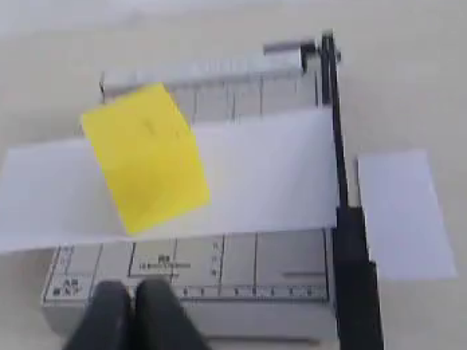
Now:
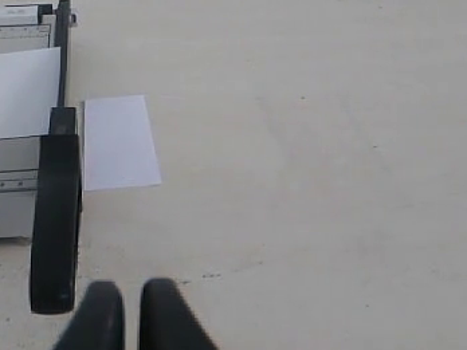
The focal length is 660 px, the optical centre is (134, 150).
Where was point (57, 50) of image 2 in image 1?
[328, 112]
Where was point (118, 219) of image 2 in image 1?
[410, 319]
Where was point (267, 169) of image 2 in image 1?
out of view
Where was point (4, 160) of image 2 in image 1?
[290, 259]
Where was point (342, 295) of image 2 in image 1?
out of view
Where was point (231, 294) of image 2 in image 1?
out of view
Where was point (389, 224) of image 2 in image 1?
out of view
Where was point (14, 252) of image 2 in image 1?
out of view
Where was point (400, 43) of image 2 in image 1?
out of view
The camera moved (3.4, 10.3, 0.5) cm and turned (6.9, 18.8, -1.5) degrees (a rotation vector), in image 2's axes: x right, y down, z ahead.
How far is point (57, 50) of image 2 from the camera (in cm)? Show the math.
In image 1: (328, 112)
Lens distortion: small
Corrected for the turn = (328, 112) rotated by (-6.9, -18.8, 1.5) degrees = (106, 194)
Disparity in y = 194 - 50 = 144 px
Pixels from centre = 194 - 150 = 44 px
Depth = (focal length * move down - pixels from centre * move ahead) / disparity = (660 * 10.3 - 44 * 0.5) / 144 = (6798 - 22) / 144 = 6776 / 144 = 47.1 cm
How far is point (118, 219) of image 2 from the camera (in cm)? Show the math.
In image 1: (410, 319)
Lens distortion: small
Corrected for the turn = (410, 319) rotated by (-6.9, -18.8, 1.5) degrees = (179, 395)
Disparity in y = 395 - 219 = 176 px
Pixels from centre = 395 - 150 = 245 px
Depth = (focal length * move down - pixels from centre * move ahead) / disparity = (660 * 10.3 - 245 * 0.5) / 176 = (6798 - 122.5) / 176 = 6675.5 / 176 = 37.9 cm
